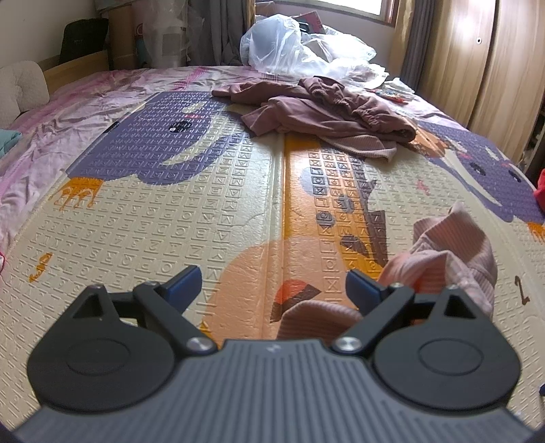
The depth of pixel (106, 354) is 48 mm.
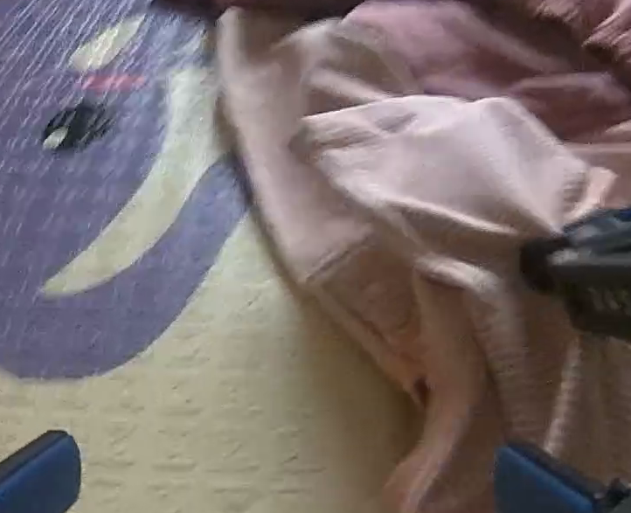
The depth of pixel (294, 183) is 359 mm.
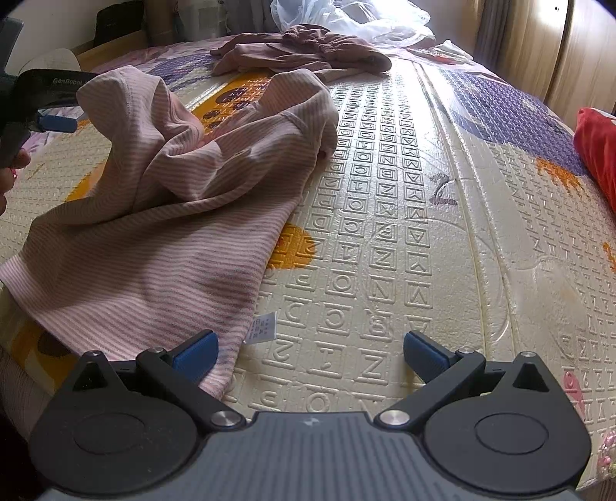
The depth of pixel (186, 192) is 202 mm.
